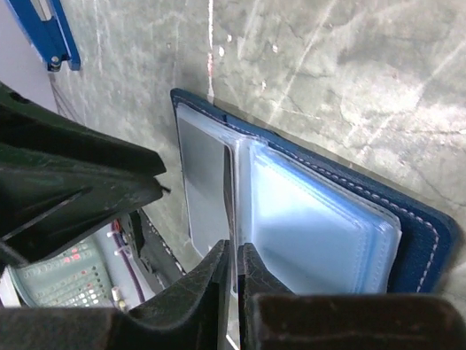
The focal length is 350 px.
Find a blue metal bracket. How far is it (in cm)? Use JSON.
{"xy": [50, 36], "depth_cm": 36.2}
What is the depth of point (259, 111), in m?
0.139
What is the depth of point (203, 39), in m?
0.156
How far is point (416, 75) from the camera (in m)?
0.083
